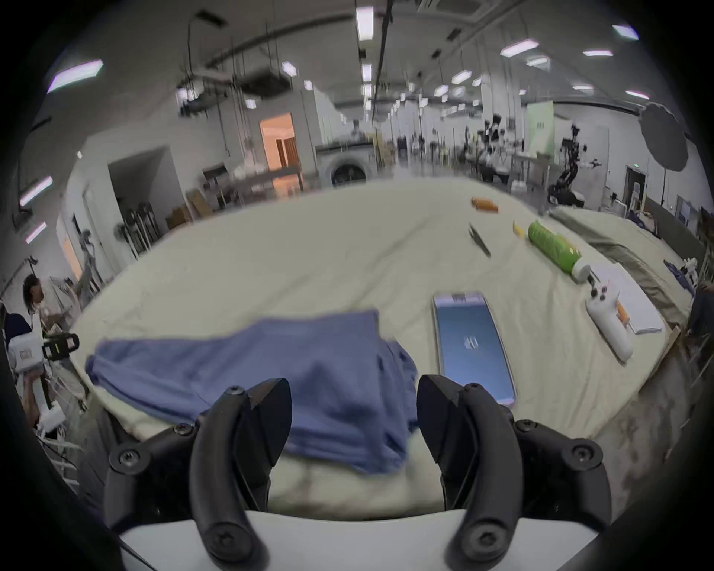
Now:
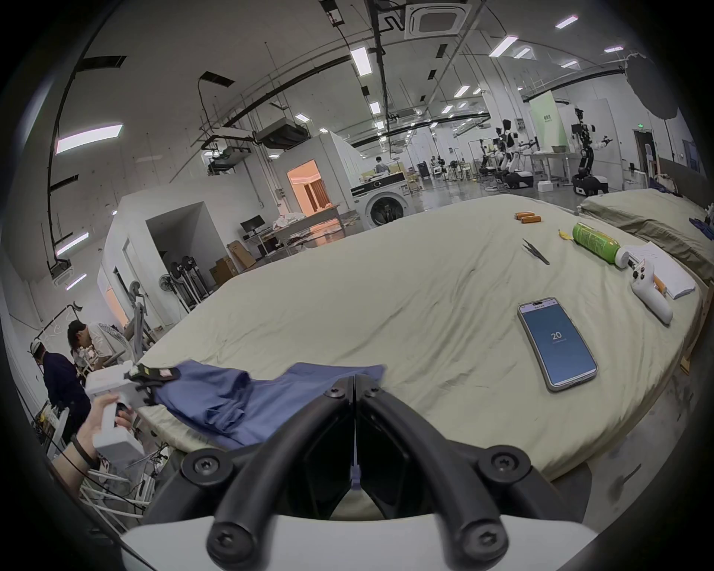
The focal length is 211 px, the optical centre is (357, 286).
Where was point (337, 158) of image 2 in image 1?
[315, 116]
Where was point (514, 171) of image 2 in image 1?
[492, 165]
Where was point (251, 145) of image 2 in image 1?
[229, 89]
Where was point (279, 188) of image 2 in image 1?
[249, 137]
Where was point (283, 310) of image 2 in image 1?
[205, 265]
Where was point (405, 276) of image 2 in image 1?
[327, 242]
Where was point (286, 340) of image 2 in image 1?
[195, 297]
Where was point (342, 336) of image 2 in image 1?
[242, 298]
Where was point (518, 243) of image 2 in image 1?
[463, 227]
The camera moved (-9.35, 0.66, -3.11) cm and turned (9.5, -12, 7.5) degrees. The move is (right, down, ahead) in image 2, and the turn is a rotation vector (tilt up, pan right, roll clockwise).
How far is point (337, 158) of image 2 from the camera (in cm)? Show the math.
Match in image 1: (315, 116)
Lens distortion: too large to triangulate
Depth: about 616.0 cm
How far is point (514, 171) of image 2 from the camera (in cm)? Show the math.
Match in image 1: (492, 165)
Lens distortion: too large to triangulate
Depth: about 331.5 cm
